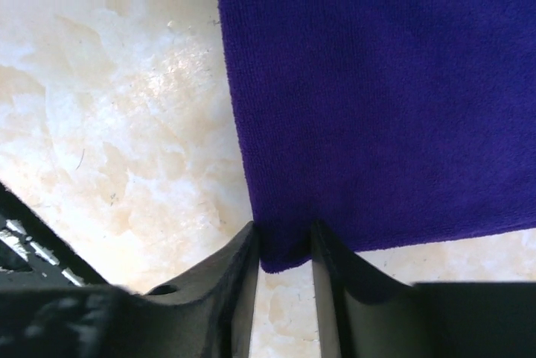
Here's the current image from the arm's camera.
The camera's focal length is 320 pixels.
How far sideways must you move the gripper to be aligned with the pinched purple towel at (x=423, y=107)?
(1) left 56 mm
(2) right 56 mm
2
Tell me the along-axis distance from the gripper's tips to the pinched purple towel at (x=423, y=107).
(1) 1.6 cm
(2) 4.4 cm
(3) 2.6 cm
3
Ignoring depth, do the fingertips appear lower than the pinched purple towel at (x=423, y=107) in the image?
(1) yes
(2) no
1
